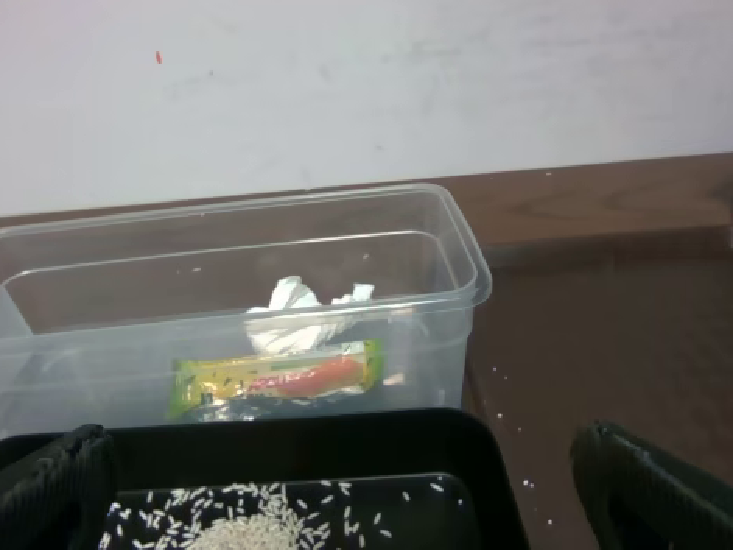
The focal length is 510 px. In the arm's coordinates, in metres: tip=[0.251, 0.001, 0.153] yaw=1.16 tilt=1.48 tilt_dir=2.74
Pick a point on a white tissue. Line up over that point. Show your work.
White tissue: pixel (284, 340)
Spot straight below the gripper: below the picture
Gap right in the picture ~ -0.034 m
Gap up in the picture ~ 0.125 m
Picture right, in the arm's axes = (cos(yaw), sin(yaw)) = (cos(1.16), sin(1.16)) = (0.399, 0.917)
Picture up, in the arm's axes = (-sin(yaw), cos(yaw)) = (-0.917, 0.399)
Move = gap right * picture right + gap up * picture up = -0.034 * (0.399, 0.917) + 0.125 * (-0.917, 0.399) = (-0.128, 0.019) m
Target = tip + move = (0.251, 0.001) + (-0.128, 0.019) = (0.123, 0.020) m
Length of the move = sqrt((-0.128)**2 + 0.019**2) = 0.129 m
Lined up before the move (within 0.02 m)? 0.129 >= 0.02, so no
